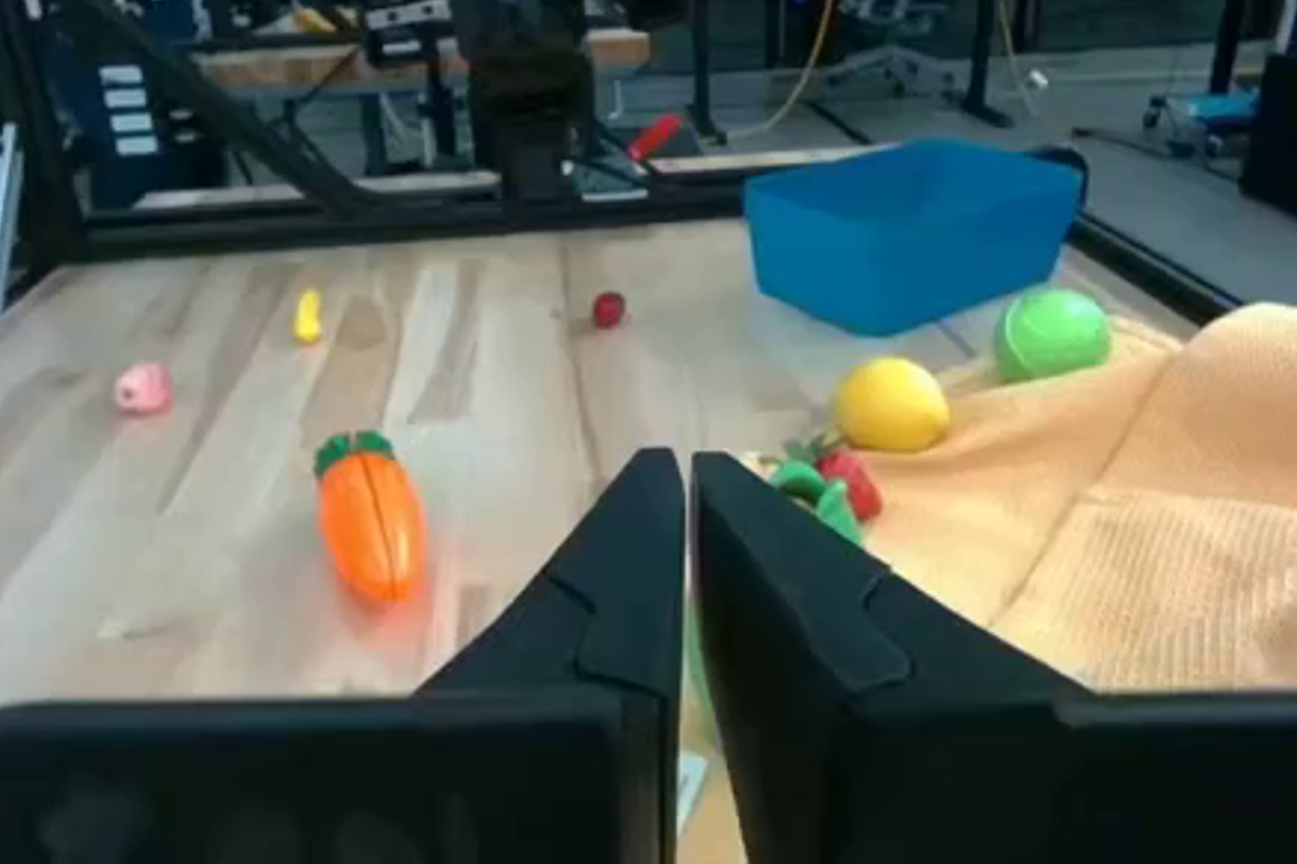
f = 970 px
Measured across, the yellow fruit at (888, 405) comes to 5 centimeters.
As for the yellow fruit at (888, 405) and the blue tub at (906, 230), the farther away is the blue tub.
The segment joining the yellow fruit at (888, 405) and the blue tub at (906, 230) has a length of 14 centimeters.
